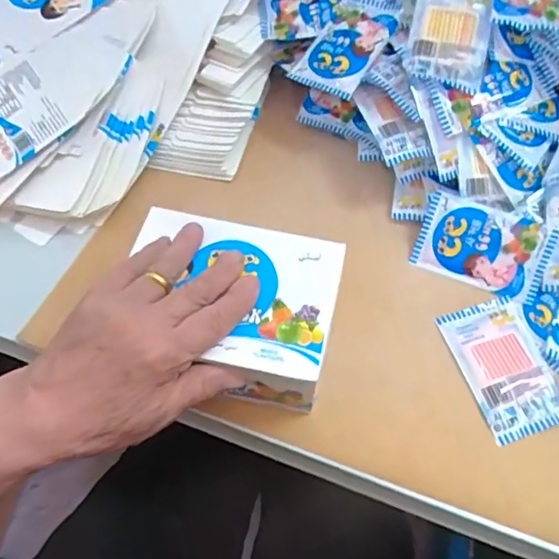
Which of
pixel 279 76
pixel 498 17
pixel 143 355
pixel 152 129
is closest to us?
pixel 143 355

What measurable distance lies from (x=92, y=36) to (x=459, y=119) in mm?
333

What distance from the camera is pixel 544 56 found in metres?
0.433

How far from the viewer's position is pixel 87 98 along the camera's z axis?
1.476ft

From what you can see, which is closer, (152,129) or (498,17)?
(498,17)

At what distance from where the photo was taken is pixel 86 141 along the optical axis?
0.458 m

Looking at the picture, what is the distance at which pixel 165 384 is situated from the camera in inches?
12.25

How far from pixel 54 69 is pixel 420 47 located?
31.3 cm

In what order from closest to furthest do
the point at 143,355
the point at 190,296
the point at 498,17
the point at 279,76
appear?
1. the point at 143,355
2. the point at 190,296
3. the point at 498,17
4. the point at 279,76

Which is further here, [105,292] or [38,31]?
[38,31]

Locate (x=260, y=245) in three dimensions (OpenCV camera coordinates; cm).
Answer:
(-1.3, -2.4, 37.2)

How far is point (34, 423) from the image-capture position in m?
0.302

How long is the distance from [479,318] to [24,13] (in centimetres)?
49.5

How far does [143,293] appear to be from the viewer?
0.325m

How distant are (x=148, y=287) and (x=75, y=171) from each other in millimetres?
191

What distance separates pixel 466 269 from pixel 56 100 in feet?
1.220

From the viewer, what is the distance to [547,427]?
37.4cm

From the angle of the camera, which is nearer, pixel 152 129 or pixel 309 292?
pixel 309 292

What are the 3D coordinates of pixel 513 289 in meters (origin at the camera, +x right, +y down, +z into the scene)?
(0.192, 0.008, 0.426)

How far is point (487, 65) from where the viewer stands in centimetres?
43.1

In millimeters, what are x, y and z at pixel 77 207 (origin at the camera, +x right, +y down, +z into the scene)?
(-164, -58, 441)

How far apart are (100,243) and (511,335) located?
1.129 feet

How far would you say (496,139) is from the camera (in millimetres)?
432
